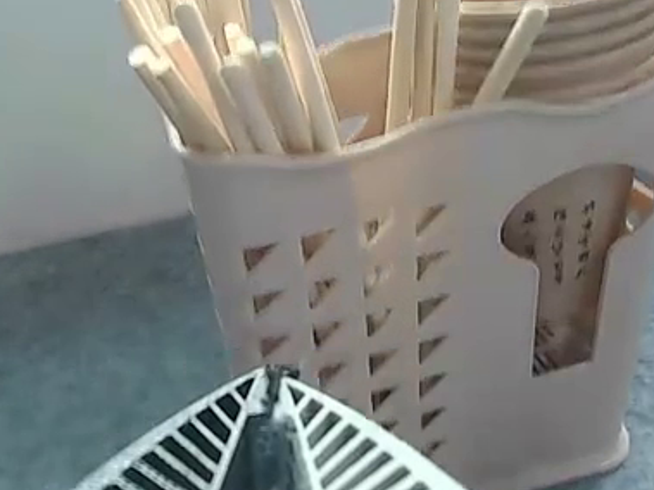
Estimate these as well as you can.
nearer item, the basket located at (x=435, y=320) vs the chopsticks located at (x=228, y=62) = the chopsticks
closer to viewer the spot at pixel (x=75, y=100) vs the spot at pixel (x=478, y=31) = the spot at pixel (x=478, y=31)
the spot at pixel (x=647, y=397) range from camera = 321 millimeters
